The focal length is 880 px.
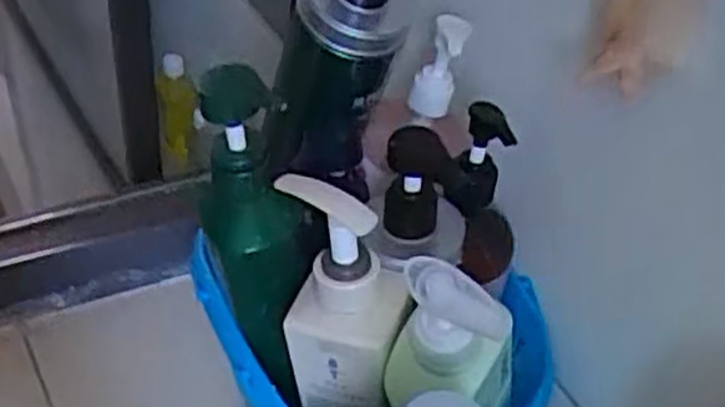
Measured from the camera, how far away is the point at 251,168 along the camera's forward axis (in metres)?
0.48

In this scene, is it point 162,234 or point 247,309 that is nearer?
point 247,309

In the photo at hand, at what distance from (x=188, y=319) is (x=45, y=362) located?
4.29 inches

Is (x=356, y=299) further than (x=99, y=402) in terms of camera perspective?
No

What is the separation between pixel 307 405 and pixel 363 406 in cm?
3.5

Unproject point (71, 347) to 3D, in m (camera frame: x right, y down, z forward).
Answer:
(-0.217, 0.108, 0.642)

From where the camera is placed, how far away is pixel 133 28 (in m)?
0.86

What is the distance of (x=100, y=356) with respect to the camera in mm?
633

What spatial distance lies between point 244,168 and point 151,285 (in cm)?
25.9

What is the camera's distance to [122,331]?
0.66 m

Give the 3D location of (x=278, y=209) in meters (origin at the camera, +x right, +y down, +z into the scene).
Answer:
(-0.047, 0.004, 0.486)

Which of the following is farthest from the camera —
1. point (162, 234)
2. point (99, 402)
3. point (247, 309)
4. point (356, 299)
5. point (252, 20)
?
point (252, 20)

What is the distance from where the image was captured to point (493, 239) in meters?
0.55

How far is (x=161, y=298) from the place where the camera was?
69.4 centimetres

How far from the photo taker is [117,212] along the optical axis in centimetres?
73.7

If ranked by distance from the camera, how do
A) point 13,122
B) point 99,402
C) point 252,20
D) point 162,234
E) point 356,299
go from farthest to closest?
point 13,122 > point 252,20 > point 162,234 > point 99,402 > point 356,299

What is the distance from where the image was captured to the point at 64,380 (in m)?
0.63

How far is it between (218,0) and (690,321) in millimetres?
548

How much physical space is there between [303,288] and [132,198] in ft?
1.07

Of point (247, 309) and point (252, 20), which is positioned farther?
point (252, 20)

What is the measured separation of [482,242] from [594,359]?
0.413ft

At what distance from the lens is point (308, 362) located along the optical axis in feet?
1.57

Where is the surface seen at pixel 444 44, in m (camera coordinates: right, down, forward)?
(0.048, -0.094, 0.541)
